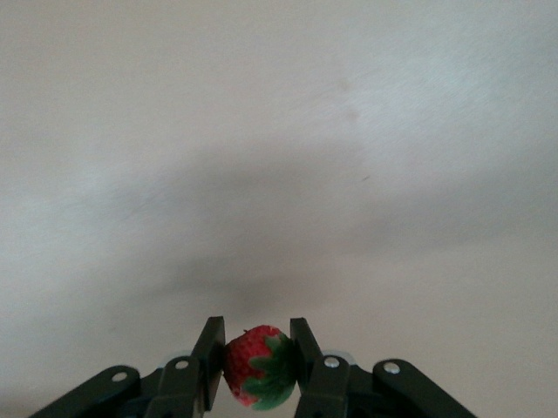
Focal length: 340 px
Prompt: Does the surface at (266, 159) sit beyond the 20 cm mark from the camera? True or false?
Response: true

Prompt: Does the surface at (527, 333) sit beyond the 50 cm mark from the camera? True or false?
Response: false

Prompt: Does the surface at (61, 134) sit beyond the 12 cm mark from the camera? True or false?
Response: true

Prompt: Does the surface at (455, 325) sit beyond the 40 cm mark from the camera? True or false?
Response: false

Prompt: Does the surface at (522, 233) sit beyond the 56 cm mark from the camera? True or false?
Response: false

Prompt: Does the surface at (438, 119) sit beyond the 30 cm mark from the camera? True or false?
Response: false

Prompt: Next, the distance between the surface at (455, 325) and the surface at (485, 137).
Response: 14.3 cm or so.

Prompt: how far between the surface at (522, 233) and the surface at (61, 134)
Response: 35.2 cm

